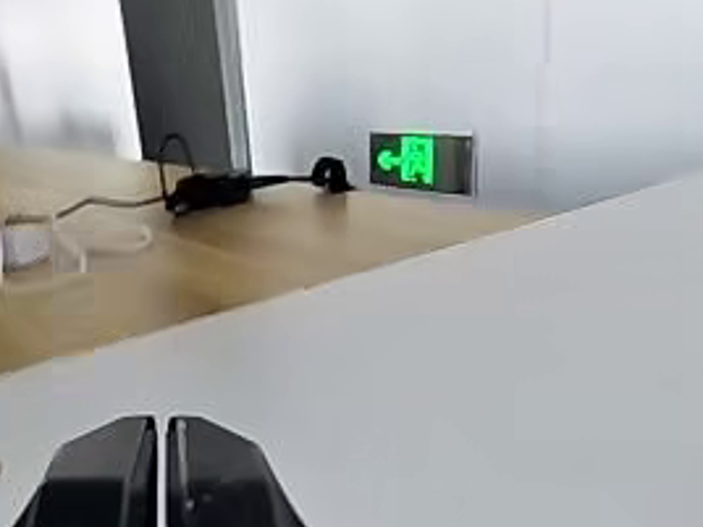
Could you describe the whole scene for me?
The view looks past the two black jaws of a gripper at the bottom, across a plain white surface. Behind it is a light brown wooden tabletop with a black adapter-like object and cables, plus a small white item at the left edge. In the background there is a pale wall with a glowing green exit sign with an arrow pointing left, and a dark grey upright panel or post.
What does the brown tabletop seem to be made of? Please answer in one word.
Wood
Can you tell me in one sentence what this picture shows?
A black two-fingered gripper is held over a white surface, with a wooden tabletop, some cables and a lit green exit sign beyond it.
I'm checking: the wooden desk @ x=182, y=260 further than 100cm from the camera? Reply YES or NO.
NO
